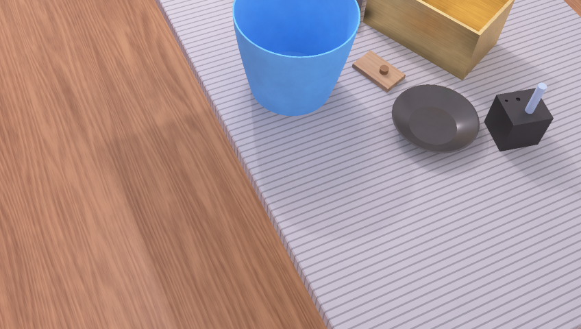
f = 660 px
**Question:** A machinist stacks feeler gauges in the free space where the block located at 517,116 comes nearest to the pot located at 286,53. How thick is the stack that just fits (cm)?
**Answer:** 23.8 centimetres

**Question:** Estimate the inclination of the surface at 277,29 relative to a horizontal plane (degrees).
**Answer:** 79 deg

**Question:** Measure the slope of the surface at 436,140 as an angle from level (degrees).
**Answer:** 0 deg

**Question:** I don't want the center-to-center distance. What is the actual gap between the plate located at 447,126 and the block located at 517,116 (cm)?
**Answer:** 1.8 centimetres

